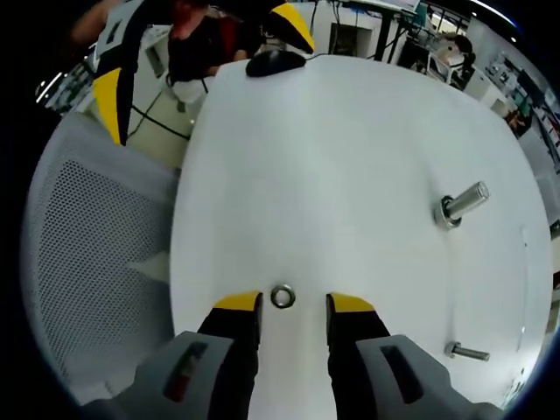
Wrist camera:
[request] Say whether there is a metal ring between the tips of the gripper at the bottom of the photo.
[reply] Yes, there is.
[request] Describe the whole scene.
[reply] A wide-angle view looks over a white table holding a small metal ring and a couple of metal bolts, with black, grey and yellow gripper fingers at the bottom edge. Another yellow-tipped gripper reaches in at the upper left, above a grey mesh surface beside the table. People and cluttered workspaces are visible in the background.
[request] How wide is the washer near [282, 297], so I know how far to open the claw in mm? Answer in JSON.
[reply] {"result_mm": 19}
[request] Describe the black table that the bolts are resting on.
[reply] The table the bolts are resting on is white, not black.
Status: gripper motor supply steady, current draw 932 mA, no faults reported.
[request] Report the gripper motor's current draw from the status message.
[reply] 932 mA
